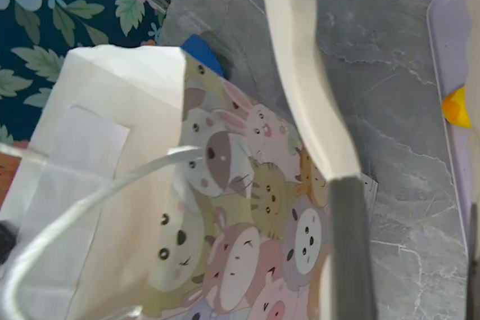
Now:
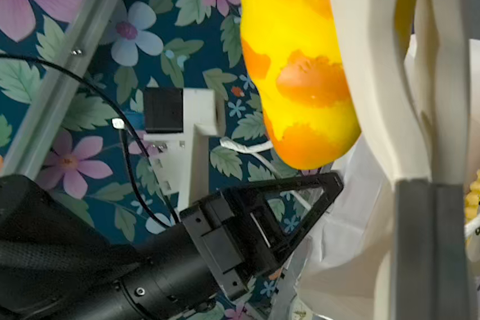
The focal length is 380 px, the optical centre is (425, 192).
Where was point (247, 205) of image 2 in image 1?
moved
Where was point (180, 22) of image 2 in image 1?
out of view
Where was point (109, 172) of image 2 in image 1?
out of view
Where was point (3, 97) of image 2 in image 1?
out of view
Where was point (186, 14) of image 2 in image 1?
out of view
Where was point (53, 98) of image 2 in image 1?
out of view
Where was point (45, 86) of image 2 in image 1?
out of view
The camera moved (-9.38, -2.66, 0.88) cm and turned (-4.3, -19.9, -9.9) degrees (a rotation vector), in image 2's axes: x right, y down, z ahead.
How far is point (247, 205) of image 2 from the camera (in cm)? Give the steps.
In image 1: it moved, so can't triangulate
Depth by eye: about 26.6 cm
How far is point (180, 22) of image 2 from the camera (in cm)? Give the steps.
In image 1: out of view, so can't triangulate
Depth by eye: about 57.9 cm
